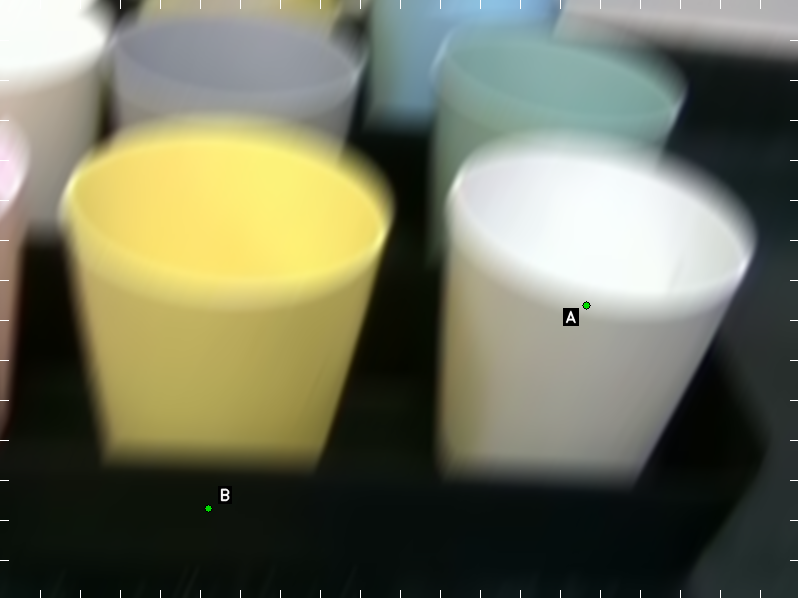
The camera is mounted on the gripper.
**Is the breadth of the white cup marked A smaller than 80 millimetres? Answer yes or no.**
Yes

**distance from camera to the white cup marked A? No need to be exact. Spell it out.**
Two hundred forty-four millimetres

